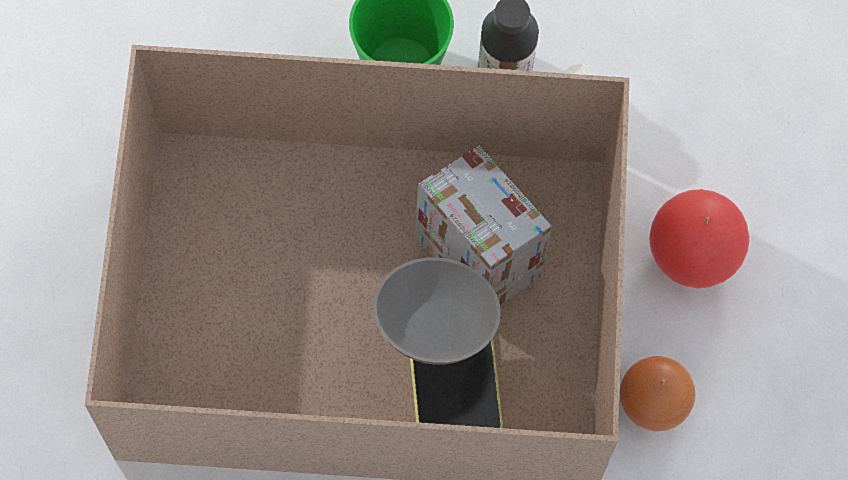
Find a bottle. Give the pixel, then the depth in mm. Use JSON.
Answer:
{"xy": [509, 37], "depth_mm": 1657}

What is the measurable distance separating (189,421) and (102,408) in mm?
67

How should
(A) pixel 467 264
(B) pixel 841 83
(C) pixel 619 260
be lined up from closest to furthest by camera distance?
(C) pixel 619 260, (A) pixel 467 264, (B) pixel 841 83

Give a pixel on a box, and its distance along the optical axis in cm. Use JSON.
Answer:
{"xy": [482, 223], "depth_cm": 159.5}

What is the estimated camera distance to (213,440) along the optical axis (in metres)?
1.54

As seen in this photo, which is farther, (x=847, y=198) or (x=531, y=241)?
(x=847, y=198)

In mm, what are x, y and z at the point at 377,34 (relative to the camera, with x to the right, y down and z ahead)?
(-41, -183, 1741)

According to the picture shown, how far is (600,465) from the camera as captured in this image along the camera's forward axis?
1.53 m

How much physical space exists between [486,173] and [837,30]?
38.3cm

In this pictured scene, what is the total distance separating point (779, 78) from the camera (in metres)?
1.76

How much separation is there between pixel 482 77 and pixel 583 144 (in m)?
0.15

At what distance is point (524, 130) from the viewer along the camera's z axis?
166.9cm

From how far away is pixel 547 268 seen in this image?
1.69 meters

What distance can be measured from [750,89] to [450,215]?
0.33 m

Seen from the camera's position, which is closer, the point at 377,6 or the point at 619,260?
the point at 619,260

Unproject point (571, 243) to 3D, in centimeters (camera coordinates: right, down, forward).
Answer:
(12.8, 0.3, 169.6)

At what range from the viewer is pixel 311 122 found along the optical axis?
168.3cm

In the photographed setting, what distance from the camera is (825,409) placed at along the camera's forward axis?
1.65 m

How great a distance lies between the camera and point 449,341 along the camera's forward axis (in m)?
1.59
